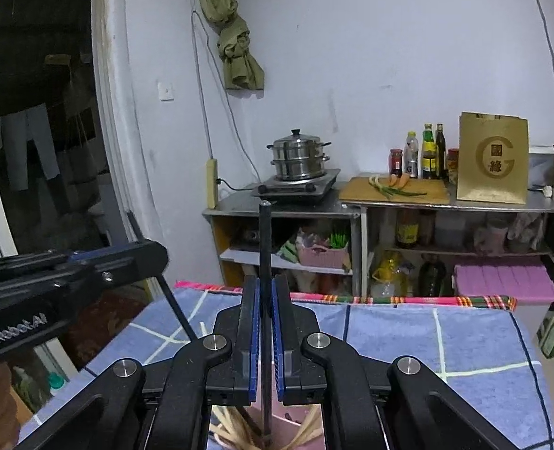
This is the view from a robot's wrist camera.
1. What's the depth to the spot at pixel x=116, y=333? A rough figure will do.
150 centimeters.
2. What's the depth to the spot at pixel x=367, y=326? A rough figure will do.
47 centimeters.
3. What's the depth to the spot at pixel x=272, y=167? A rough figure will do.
169 centimeters.
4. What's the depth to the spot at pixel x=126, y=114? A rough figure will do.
99 centimeters.
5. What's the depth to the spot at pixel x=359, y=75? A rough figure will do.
129 centimeters.
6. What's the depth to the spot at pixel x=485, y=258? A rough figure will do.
118 centimeters.
